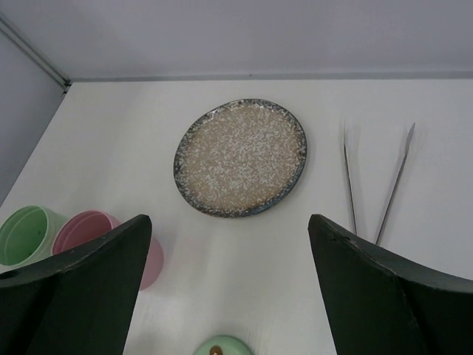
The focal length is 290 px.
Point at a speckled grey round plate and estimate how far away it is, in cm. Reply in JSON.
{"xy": [240, 157], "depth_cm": 59.2}
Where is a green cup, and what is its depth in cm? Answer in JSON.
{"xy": [28, 232], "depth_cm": 51.9}
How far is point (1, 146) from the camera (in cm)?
78.3
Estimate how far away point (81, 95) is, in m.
0.84
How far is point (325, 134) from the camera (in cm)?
57.2
